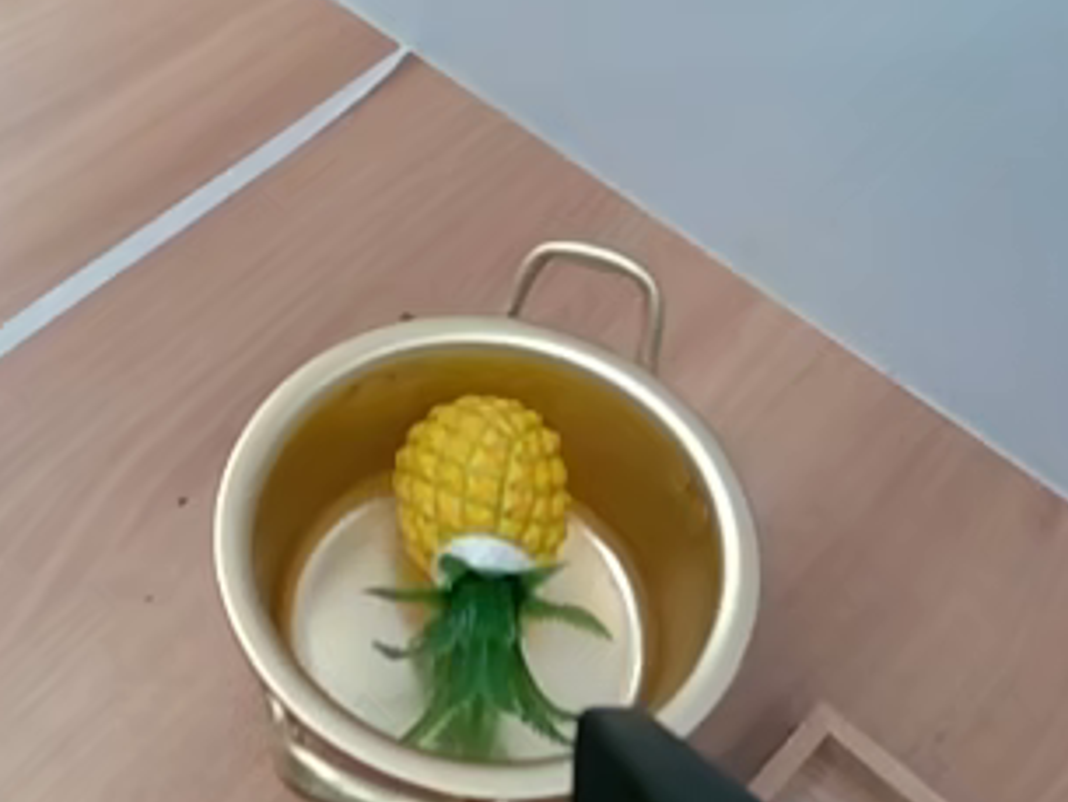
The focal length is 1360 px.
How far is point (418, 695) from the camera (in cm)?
44.6
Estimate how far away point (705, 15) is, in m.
0.500
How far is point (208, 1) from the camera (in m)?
0.659
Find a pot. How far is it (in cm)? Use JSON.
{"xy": [663, 551], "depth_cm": 45.4}
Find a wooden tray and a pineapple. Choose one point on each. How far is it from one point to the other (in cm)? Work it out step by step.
Wooden tray: pixel (835, 779), depth ≈ 43.4 cm
Pineapple: pixel (474, 471), depth ≈ 44.3 cm
Difference across the image ≈ 15.2 cm
Depth difference = 44.3 − 43.4 = 0.9 cm
Straight-line distance = √(difference across the image² + depth difference²) = √(15.2² + 0.9²) = 15.2 cm
